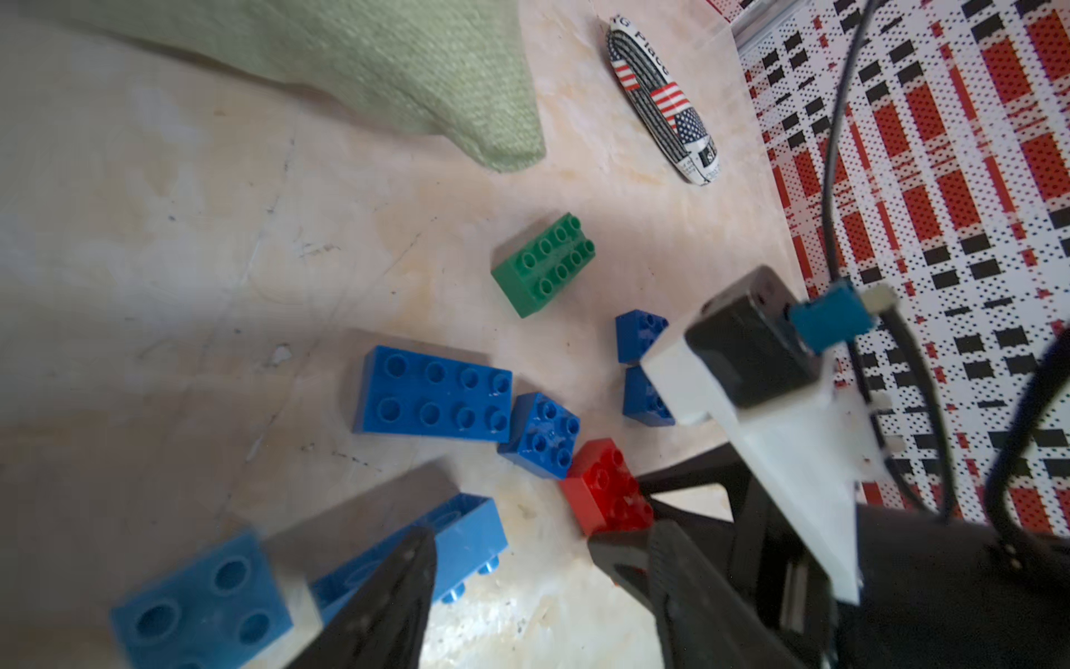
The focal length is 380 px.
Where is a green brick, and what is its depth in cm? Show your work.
Pixel: (536, 272)
Edge pixels: (530, 242), (564, 287)
Size in pixels = sqrt((564 - 530)^2 + (287 - 242)^2) = 56 px
Real size ≈ 3.0 cm
Distance = focal length * real size / size in pixels = 380 * 3.0 / 56 = 20.4 cm
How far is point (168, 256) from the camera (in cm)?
13.2
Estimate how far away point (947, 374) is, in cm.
48.3
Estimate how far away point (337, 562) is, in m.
0.14
